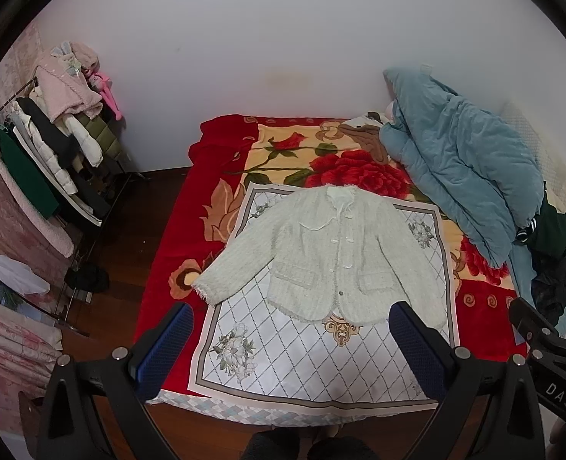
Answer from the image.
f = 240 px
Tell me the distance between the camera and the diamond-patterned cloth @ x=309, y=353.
About 0.582 m from the camera.

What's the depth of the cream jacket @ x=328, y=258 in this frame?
It's about 0.755 m away.

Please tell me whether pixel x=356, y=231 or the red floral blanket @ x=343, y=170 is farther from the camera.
The red floral blanket @ x=343, y=170 is further away.

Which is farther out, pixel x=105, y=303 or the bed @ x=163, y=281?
The farther one is pixel x=105, y=303.

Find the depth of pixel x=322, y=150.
I'd say 1.079 m.

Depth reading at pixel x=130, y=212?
Estimated at 1.534 m.

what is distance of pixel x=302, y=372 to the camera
Close to 0.552 m.

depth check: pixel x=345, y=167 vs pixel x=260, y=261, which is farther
My answer is pixel x=345, y=167.

